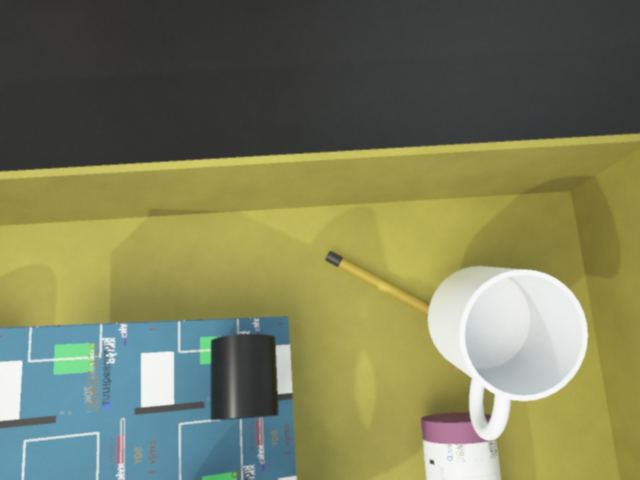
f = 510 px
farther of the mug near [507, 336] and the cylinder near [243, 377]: the mug
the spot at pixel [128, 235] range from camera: 45.7 centimetres
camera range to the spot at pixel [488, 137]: 47.9 centimetres
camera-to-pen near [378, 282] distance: 43.8 centimetres
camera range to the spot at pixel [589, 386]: 43.0 centimetres
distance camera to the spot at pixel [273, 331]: 38.4 centimetres
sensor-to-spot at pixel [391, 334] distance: 43.9 centimetres
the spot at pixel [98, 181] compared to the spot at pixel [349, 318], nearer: the spot at pixel [98, 181]
